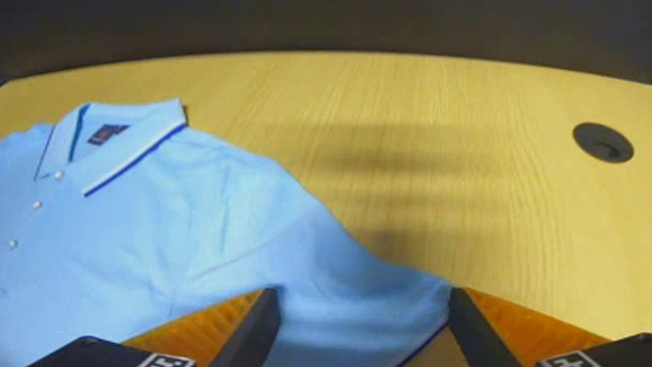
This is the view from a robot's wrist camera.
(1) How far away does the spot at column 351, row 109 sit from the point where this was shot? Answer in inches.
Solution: 10.6
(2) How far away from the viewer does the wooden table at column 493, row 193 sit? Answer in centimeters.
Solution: 20.2
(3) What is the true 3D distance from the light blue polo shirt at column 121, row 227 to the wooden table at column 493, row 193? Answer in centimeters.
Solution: 26.3
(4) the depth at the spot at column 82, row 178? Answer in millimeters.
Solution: 240
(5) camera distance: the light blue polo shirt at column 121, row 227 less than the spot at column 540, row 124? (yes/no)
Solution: Yes.
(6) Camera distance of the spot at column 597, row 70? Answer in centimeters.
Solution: 28.4
